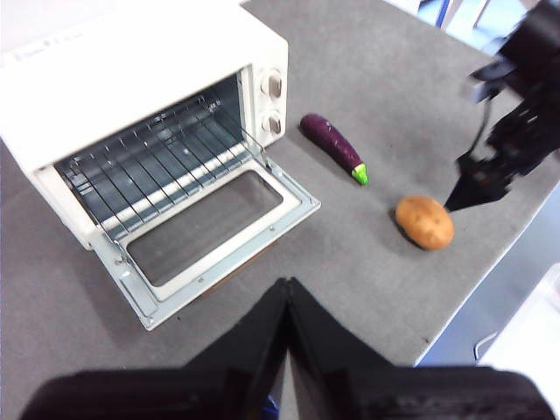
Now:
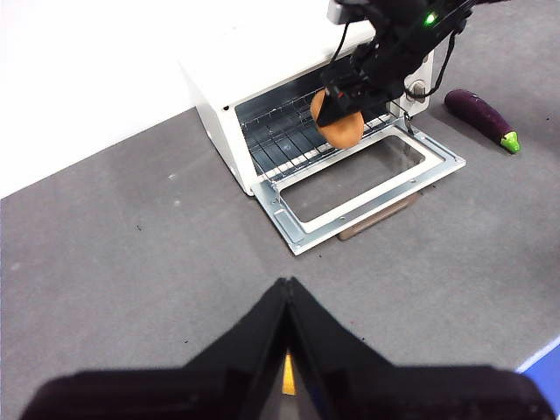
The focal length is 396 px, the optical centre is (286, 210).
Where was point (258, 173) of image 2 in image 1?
[93, 223]
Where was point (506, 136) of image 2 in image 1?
[356, 168]
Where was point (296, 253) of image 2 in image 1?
[149, 328]
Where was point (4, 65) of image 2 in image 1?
out of view
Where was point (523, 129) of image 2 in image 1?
[371, 158]
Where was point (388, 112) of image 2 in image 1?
[243, 141]
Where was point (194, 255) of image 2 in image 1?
[22, 333]
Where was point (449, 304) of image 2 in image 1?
hidden
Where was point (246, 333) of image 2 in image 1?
on the gripper
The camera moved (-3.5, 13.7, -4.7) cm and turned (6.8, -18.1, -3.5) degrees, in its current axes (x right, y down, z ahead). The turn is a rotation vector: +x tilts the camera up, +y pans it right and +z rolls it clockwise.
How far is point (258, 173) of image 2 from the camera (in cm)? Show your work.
In image 1: (93, 223)
Lens distortion: small
Without the rotation = (93, 223) rotated by (-6.8, 18.1, 3.5) degrees = (228, 260)
Disparity in y = 260 - 173 = 87 px
Pixels from centre = 260 - 210 = 50 px
Depth = (focal length × move down - pixels from centre × move ahead) / disparity = (396 × 13.7 - 50 × (-4.7)) / 87 = (5425.2 - (-235)) / 87 = 5660.2 / 87 = 65.1 cm
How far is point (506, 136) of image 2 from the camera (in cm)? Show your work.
In image 1: (356, 168)
Lens distortion: small
Without the rotation = (356, 168) rotated by (-6.8, 18.1, 3.5) degrees = (498, 222)
Disparity in y = 222 - 136 = 86 px
Pixels from centre = 222 - 210 = 12 px
Depth = (focal length × move down - pixels from centre × move ahead) / disparity = (396 × 13.7 - 12 × (-4.7)) / 86 = (5425.2 - (-56.4)) / 86 = 5481.6 / 86 = 63.7 cm
